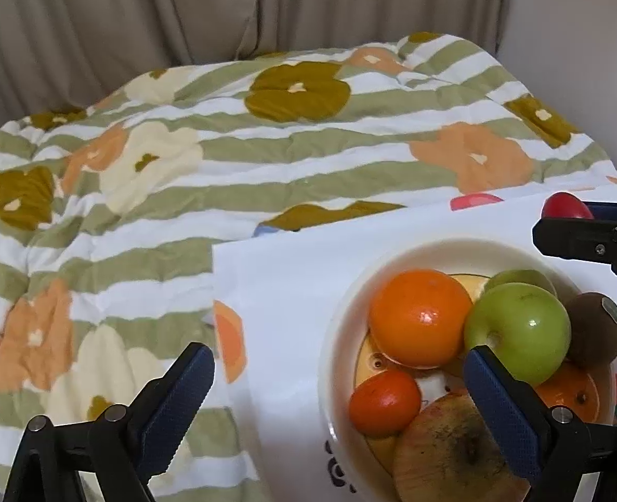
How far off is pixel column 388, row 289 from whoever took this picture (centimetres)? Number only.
16.8

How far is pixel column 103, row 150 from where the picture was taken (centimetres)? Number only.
64.8

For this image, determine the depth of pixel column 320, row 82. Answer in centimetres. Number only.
71.0

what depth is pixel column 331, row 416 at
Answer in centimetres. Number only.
14.2

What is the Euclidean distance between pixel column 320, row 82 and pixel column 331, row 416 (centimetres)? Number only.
75.1

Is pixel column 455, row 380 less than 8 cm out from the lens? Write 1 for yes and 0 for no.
0

